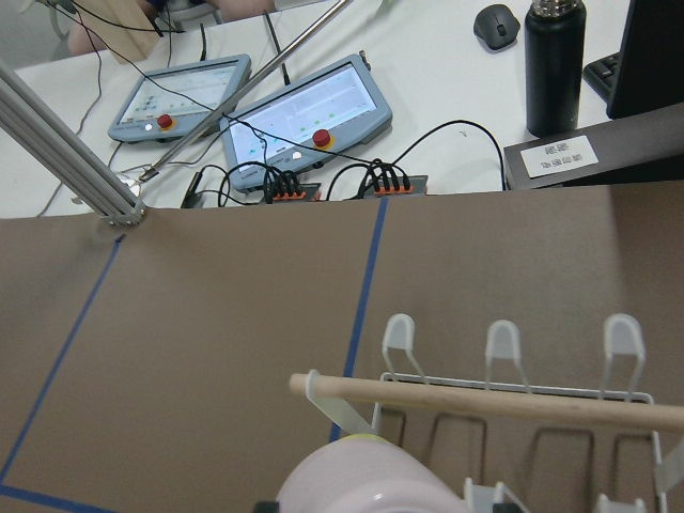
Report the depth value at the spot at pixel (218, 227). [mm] 684 millimeters.
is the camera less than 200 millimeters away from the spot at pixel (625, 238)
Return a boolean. False
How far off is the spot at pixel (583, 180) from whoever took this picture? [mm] 592 millimeters.
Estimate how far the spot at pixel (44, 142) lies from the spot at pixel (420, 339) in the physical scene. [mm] 507 millimeters.
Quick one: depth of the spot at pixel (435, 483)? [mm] 140 millimeters.
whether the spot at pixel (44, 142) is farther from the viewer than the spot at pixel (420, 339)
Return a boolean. True
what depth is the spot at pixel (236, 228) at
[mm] 672 millimeters.
